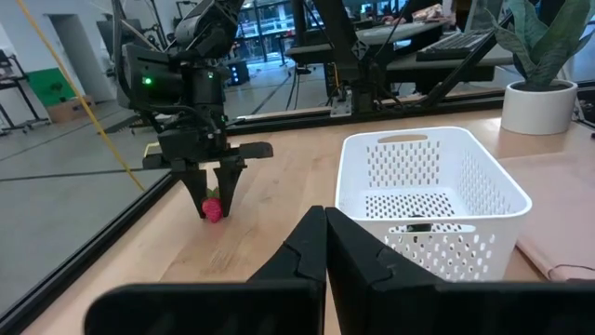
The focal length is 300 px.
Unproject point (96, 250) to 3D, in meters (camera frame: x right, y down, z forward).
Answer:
(-0.262, 0.103, 0.383)

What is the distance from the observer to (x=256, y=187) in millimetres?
487

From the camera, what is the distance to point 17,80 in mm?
4317

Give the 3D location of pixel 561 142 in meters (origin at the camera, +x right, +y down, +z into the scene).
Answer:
(0.399, -0.042, 0.455)

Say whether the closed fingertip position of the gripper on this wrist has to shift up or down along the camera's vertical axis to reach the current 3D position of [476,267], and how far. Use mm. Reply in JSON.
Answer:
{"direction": "down", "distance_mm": 59}

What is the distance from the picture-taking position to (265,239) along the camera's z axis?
14.24 inches

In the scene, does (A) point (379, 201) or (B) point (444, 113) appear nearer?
(A) point (379, 201)

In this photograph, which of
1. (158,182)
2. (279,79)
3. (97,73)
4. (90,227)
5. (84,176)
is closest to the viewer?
(158,182)

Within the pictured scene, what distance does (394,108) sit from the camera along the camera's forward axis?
26.95 inches

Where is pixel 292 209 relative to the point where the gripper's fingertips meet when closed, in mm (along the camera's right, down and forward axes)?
(-20, 35, 301)

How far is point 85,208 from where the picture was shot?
2.216 m

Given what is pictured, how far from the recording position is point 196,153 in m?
0.363

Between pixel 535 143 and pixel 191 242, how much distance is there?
1.739 ft

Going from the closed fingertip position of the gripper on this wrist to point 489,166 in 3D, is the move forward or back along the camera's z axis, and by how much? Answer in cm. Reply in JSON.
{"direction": "forward", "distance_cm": 17.3}

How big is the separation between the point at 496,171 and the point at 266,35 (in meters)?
4.293

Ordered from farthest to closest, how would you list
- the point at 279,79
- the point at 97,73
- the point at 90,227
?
the point at 97,73, the point at 279,79, the point at 90,227

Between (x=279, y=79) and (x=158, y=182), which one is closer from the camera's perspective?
(x=158, y=182)

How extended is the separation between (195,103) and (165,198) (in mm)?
206

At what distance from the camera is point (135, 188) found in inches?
95.14

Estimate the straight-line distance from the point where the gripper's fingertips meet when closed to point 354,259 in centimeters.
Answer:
4.0

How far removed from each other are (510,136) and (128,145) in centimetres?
373.7

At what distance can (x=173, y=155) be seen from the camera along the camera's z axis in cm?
36.1

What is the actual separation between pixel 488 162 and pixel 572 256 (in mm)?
104

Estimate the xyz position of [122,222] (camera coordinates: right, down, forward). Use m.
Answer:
(-0.258, 0.076, 0.433)

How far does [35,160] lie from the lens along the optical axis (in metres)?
3.561

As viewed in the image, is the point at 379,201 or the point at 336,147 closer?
the point at 379,201

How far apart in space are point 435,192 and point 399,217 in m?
0.070
